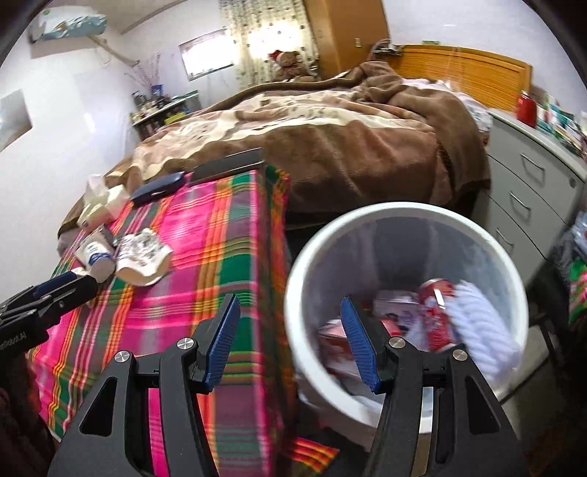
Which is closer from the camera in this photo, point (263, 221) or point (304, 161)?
point (263, 221)

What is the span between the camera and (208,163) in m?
0.446

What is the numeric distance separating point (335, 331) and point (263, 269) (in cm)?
10.4

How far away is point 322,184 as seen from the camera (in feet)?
1.895

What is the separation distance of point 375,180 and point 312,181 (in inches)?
6.81

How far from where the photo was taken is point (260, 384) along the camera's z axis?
0.495 ft

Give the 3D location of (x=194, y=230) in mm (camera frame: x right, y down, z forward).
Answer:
(-133, -20, 305)

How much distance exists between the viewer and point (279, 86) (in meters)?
1.266

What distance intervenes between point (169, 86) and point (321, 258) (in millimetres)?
2899

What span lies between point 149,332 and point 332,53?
7.219 feet

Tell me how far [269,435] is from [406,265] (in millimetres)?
263

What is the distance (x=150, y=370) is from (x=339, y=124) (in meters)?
0.701

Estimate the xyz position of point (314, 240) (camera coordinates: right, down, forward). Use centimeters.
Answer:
(2.7, -0.3, 23.0)

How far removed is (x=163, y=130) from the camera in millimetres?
1296

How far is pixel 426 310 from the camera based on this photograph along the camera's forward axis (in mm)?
205

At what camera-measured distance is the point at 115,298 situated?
24.0 centimetres

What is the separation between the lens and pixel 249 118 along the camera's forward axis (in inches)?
37.15

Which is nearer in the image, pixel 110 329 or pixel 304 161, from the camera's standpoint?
pixel 110 329

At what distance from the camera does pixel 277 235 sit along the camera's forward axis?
383 millimetres

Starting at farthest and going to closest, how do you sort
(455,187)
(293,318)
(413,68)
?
1. (413,68)
2. (455,187)
3. (293,318)

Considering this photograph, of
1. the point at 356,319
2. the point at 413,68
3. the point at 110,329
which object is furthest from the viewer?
the point at 413,68

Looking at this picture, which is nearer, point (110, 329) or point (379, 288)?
point (110, 329)

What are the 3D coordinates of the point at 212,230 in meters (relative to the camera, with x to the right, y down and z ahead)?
(-0.101, -0.018, 0.294)
